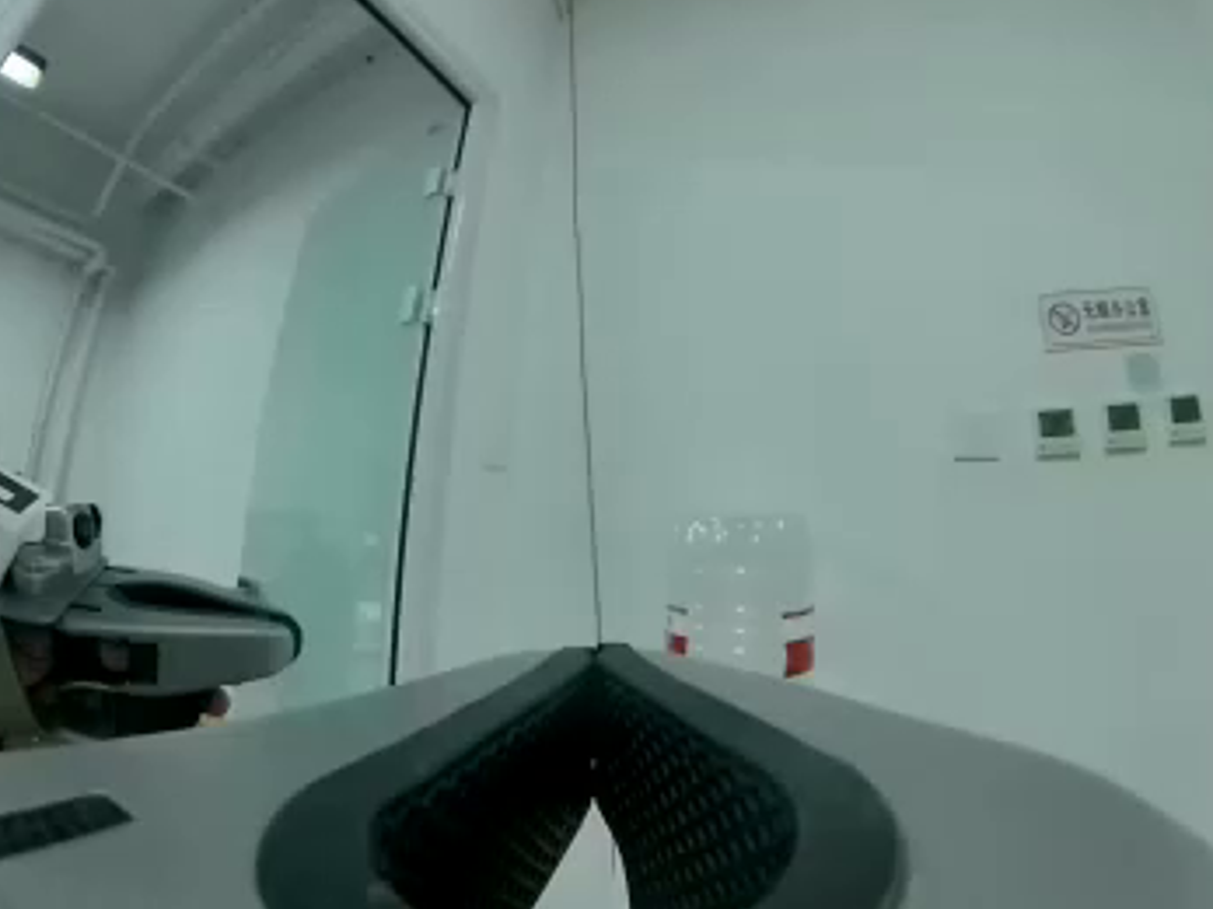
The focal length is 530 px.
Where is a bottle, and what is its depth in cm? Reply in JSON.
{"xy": [742, 599], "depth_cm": 73.9}
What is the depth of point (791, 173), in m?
1.14
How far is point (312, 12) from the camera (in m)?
1.91
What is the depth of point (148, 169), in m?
2.67
